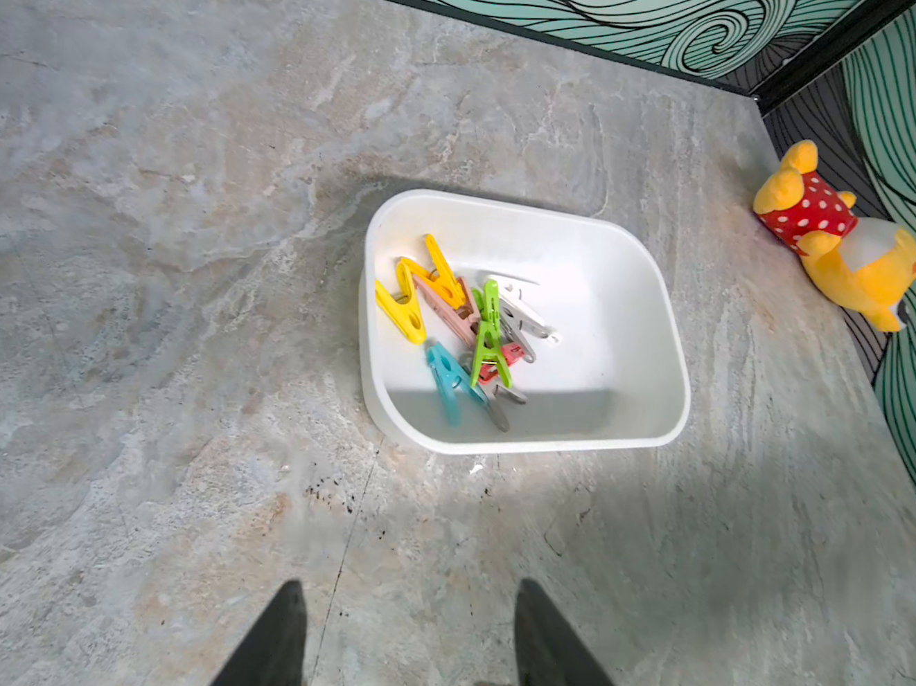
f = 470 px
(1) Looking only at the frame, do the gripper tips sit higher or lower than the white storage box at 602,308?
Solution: Lower
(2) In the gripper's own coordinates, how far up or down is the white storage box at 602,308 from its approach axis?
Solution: Down by 8.6 centimeters
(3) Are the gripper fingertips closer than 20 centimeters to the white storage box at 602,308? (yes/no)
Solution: No
